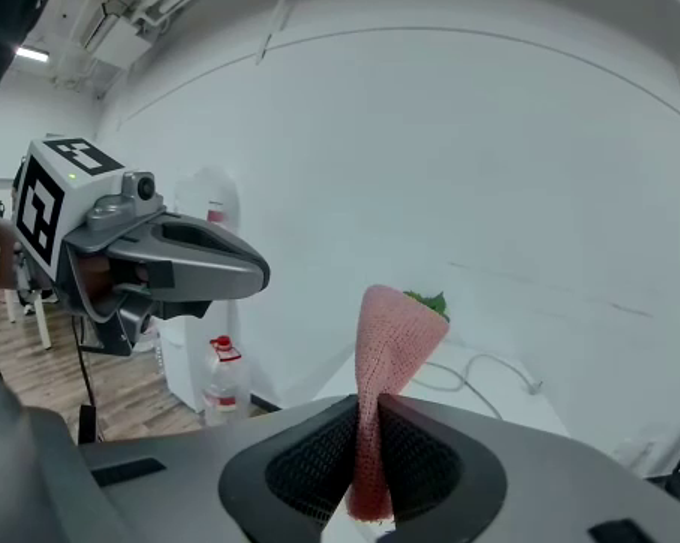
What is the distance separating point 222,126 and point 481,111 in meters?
1.408

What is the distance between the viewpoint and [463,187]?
29.49 inches

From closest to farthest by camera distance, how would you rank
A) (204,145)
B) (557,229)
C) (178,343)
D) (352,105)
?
(557,229), (352,105), (178,343), (204,145)

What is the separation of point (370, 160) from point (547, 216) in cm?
73.2

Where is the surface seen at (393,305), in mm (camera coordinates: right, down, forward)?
(30, 20, 125)

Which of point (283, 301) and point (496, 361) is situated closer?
point (496, 361)

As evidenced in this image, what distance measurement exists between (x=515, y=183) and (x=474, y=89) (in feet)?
1.434

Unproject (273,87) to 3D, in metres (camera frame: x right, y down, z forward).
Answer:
(-0.395, -1.005, 1.061)

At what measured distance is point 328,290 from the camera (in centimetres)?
100.5

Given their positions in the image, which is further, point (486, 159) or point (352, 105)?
point (352, 105)

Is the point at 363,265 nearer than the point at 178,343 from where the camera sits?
Yes

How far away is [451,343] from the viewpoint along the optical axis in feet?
2.603

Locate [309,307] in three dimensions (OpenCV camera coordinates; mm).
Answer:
(-145, 166, 1052)

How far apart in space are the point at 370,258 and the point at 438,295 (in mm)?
310

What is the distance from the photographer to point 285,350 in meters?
1.136

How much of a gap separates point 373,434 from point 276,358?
3.941 ft

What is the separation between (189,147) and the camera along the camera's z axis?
1378mm

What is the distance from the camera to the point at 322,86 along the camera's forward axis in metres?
0.944

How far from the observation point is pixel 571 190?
0.567 m

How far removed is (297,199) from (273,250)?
27.2 centimetres

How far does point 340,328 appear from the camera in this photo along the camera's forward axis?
995 mm

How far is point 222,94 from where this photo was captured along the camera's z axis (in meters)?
1.229

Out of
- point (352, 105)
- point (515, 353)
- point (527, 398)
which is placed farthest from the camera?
point (352, 105)
